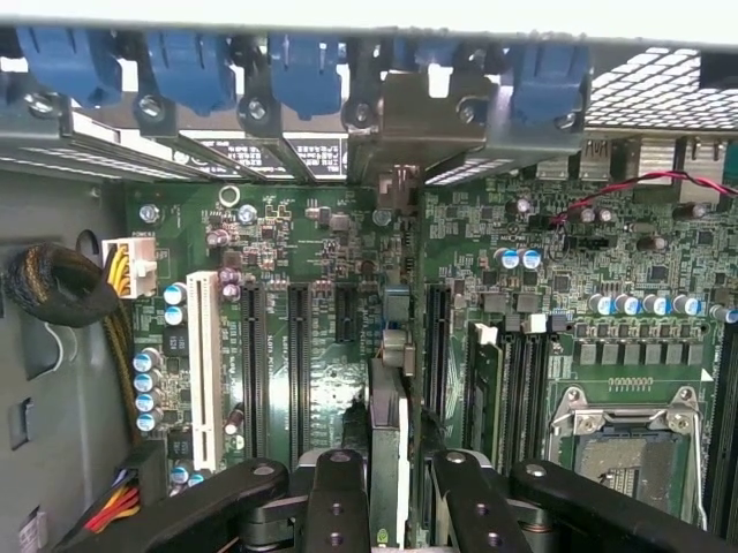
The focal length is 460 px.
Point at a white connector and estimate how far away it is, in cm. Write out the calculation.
Pixel: (204, 357)
Edges: (201, 271), (209, 470)
Size in the image = √((209 - 201)² + (470 - 271)²) = 199 px
Physical size ≈ 8.7 cm
Depth = focal length × physical size / size in the image = 460 × 8.7 / 199 = 20.1 cm
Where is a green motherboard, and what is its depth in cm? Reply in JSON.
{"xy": [323, 232], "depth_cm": 20.0}
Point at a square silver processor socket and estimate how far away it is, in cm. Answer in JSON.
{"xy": [629, 432], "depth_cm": 21.7}
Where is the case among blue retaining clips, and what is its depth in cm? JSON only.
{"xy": [432, 115], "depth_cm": 8.9}
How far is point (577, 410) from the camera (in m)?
0.21
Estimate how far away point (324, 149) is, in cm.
19.8
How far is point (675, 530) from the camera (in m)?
0.08
